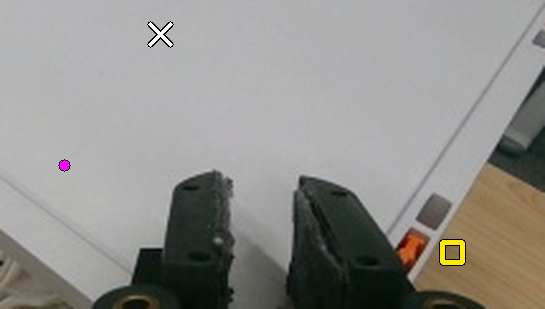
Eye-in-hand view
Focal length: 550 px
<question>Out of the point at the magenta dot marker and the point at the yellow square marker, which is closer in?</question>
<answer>The point at the magenta dot marker is closer to the camera.</answer>
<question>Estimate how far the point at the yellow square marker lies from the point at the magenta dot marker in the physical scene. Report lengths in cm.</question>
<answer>approx 26.2 cm</answer>
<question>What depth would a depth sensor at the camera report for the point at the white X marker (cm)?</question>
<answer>16.3 cm from the camera.</answer>
